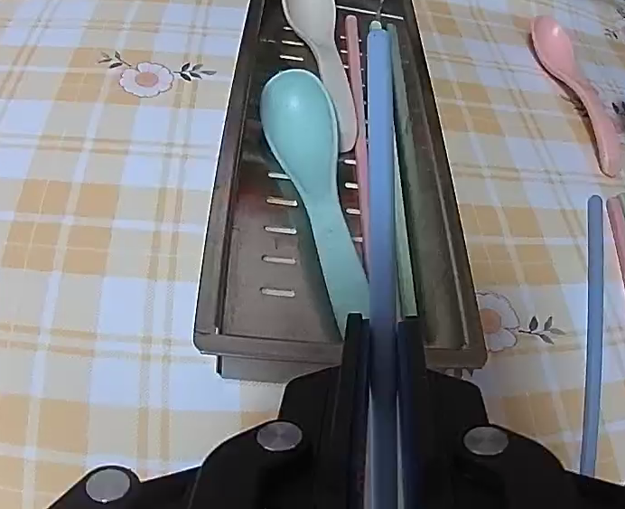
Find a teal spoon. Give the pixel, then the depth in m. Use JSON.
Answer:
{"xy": [308, 165], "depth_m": 0.251}

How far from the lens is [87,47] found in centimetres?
29.6

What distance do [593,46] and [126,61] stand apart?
0.372 meters

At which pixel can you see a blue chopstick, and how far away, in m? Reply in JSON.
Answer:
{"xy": [382, 174], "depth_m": 0.146}

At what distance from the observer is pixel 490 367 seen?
0.733 feet

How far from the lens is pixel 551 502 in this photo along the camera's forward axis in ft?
0.211

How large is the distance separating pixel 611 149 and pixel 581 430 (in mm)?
184

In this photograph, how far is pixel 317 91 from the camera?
0.268 m

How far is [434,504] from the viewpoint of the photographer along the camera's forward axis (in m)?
0.072

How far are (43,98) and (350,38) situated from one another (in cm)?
19.2

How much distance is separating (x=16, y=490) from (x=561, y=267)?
0.261 meters

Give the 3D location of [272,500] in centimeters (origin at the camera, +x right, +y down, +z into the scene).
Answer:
(-0.6, 3.5, 7.4)

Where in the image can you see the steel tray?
(227,256)

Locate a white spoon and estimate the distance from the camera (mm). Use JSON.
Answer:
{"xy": [314, 21], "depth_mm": 322}

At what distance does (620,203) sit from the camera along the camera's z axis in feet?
0.948

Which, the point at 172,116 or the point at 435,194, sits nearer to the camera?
the point at 435,194

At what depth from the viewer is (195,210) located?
0.805 feet

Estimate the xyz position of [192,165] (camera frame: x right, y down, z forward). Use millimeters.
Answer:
(-58, -41, 260)

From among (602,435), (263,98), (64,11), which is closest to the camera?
(602,435)

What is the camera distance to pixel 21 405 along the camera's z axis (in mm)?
182

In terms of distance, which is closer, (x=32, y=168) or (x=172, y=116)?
(x=32, y=168)
